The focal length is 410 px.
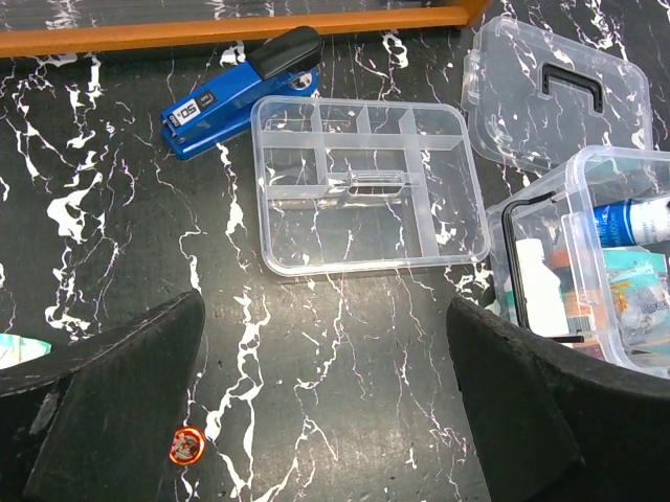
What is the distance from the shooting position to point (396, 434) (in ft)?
1.087

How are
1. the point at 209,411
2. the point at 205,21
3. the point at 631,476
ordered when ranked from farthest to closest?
the point at 205,21 > the point at 209,411 > the point at 631,476

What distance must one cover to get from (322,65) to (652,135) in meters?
0.410

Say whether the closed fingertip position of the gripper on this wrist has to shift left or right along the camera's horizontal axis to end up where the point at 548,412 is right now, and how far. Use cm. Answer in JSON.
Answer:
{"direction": "right", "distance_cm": 4.5}

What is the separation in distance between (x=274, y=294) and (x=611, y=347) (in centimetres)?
23.8

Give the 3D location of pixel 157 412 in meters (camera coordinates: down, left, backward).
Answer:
(0.043, 0.046, -0.111)

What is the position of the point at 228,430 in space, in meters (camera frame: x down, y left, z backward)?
(0.131, 0.073, -0.302)

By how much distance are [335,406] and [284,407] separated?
0.041 meters

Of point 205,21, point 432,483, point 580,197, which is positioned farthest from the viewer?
point 205,21

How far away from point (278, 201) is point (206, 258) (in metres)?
0.078

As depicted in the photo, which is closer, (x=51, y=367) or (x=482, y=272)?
(x=51, y=367)

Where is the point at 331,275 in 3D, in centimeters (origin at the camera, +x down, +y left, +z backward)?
(1.9, -0.3, -35.1)

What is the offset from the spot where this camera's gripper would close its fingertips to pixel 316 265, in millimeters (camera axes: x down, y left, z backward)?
(-9, 7, -196)

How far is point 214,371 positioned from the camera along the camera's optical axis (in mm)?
310

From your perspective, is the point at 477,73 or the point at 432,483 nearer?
the point at 432,483

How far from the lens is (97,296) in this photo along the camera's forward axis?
302 mm

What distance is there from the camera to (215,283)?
32.5 cm

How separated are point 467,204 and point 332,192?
138 millimetres

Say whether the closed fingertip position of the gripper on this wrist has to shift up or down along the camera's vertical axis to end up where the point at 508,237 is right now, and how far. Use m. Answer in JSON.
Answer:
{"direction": "up", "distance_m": 0.031}

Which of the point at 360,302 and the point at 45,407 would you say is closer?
the point at 45,407

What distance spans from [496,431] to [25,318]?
0.316 m

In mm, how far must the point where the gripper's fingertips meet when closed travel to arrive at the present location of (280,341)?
188

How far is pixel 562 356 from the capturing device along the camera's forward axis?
3.53 inches

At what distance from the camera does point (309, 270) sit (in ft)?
1.081

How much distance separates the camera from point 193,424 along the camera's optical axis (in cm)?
29.7

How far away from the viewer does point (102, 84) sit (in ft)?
1.121

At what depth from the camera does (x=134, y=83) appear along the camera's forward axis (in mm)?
349
